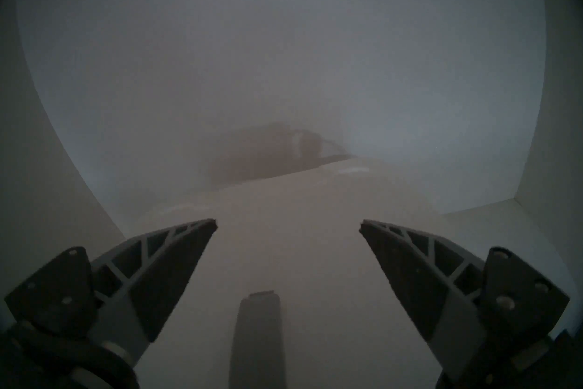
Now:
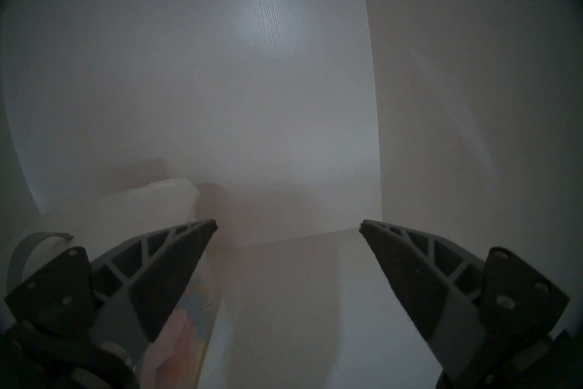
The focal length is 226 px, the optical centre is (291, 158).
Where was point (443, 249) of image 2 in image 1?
on the gripper
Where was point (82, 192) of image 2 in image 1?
[162, 168]
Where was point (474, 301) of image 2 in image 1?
on the gripper
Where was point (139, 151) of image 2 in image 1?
[256, 114]
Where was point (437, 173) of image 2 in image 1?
out of view
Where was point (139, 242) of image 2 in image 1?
on the gripper
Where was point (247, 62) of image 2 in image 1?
out of view
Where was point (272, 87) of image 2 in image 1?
[456, 30]
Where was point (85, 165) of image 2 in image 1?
[168, 133]
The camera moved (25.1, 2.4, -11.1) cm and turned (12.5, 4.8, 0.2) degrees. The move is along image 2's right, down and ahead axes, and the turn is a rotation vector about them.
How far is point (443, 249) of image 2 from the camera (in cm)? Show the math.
Match in image 1: it moves with the camera, so can't triangulate
Depth by eye ≈ 7.1 cm
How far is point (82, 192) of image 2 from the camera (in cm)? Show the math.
Match in image 1: (162, 168)
Lens distortion: too large to triangulate
Depth by eye ≈ 50.0 cm
